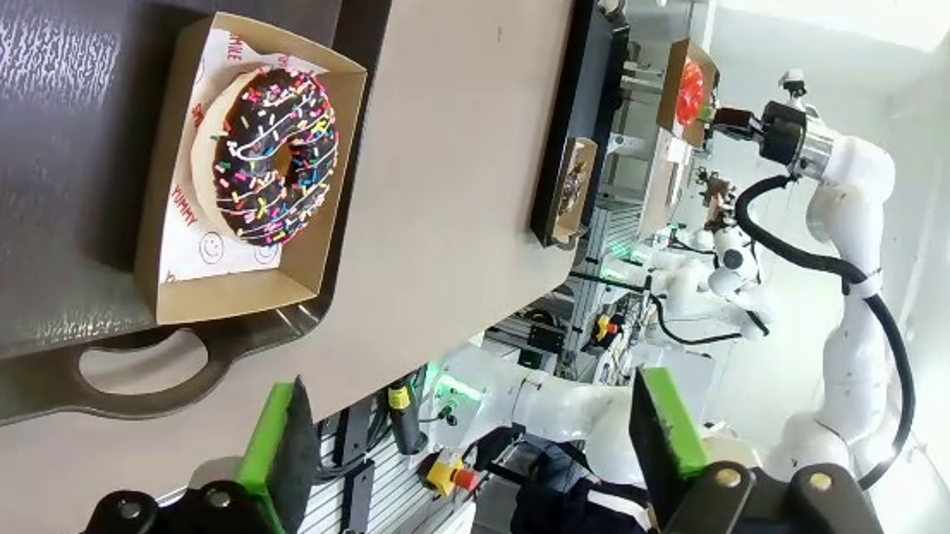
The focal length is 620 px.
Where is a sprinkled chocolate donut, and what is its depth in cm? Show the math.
Position in the image: (267, 155)
Endpoints: (243, 239), (285, 70)
Size in pixels = √((285 − 243)² + (239 − 70)²) = 174 px
Physical size ≈ 8.8 cm
Depth = focal length × physical size ÷ size in pixels = 620 × 8.8 ÷ 174 = 31.4 cm
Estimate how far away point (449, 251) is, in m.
0.626
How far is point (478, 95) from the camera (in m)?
0.605
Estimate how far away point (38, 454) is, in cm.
22.5
